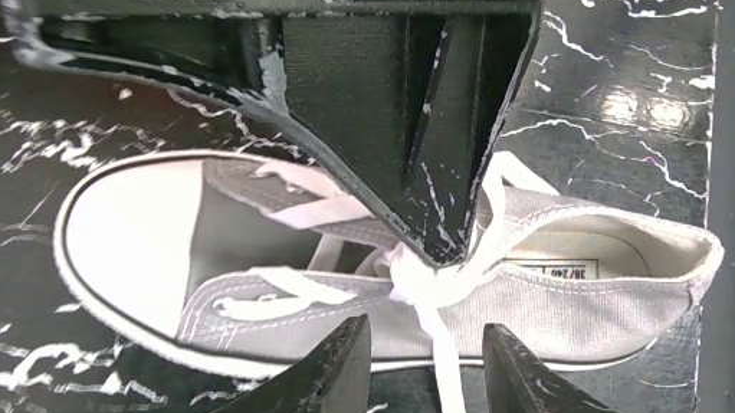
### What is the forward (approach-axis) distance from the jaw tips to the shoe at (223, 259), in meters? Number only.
0.056

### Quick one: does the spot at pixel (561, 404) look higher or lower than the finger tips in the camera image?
lower

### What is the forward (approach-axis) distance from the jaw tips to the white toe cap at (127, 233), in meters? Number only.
0.062

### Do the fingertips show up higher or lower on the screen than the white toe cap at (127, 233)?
lower

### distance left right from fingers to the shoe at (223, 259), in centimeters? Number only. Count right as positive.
-8.0

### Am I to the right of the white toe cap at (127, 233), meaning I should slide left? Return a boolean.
true

